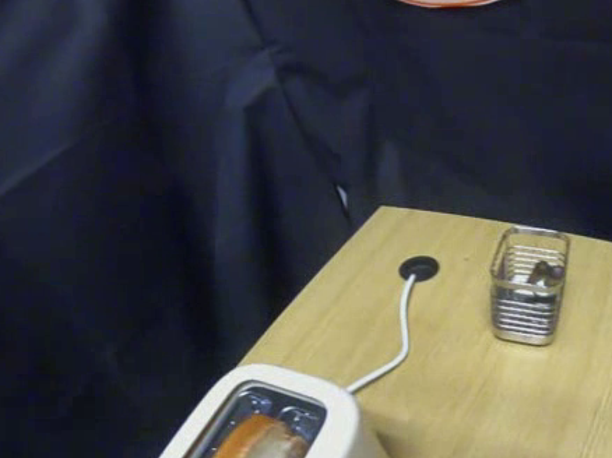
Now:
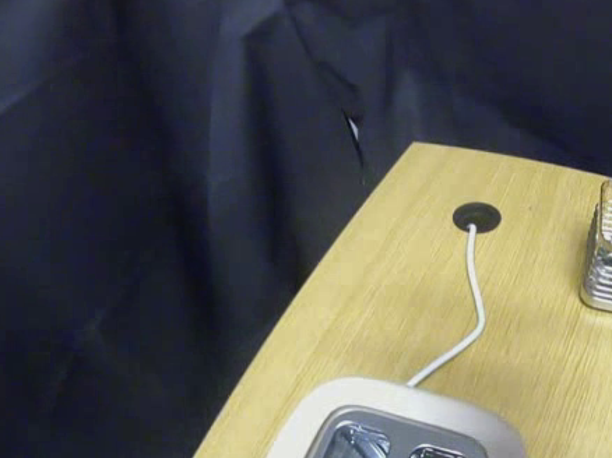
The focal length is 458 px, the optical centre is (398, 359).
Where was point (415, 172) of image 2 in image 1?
[377, 232]
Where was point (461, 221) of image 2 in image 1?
[405, 272]
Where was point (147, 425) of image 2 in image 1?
[145, 443]
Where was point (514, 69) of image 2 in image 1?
[472, 135]
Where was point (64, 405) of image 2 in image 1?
[74, 416]
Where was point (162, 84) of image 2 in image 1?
[175, 149]
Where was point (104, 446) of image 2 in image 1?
[104, 456]
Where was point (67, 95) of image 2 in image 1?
[94, 154]
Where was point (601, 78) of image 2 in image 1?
[543, 138]
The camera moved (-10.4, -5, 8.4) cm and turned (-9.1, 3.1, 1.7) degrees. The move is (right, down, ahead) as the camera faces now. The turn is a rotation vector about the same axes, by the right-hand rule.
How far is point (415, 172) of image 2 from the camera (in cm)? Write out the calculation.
In image 1: (377, 232)
Lens distortion: too large to triangulate
Depth by eye ≈ 59.0 cm
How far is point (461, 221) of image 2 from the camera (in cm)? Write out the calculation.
In image 1: (405, 272)
Lens distortion: too large to triangulate
Depth by eye ≈ 52.1 cm
